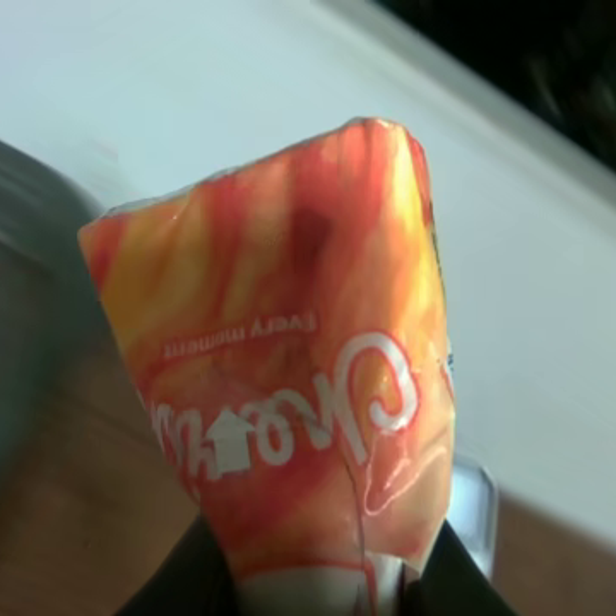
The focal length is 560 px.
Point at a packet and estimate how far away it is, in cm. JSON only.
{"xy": [266, 272], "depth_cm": 6.9}
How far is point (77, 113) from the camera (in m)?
0.476
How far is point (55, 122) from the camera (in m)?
0.485
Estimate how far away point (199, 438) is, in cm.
6.9
